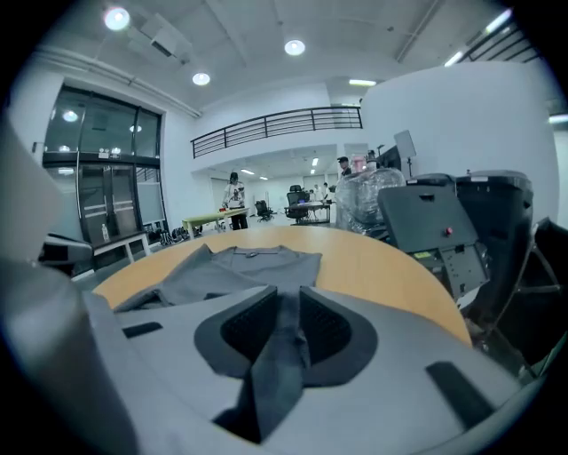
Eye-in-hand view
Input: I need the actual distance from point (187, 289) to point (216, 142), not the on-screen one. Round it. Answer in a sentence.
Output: It's about 5.5 m.
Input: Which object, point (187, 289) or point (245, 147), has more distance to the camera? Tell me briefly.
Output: Point (245, 147), I'd say.
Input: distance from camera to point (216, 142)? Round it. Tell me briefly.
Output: Roughly 4.2 m.
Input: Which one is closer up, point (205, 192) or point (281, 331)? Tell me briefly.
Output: point (281, 331)
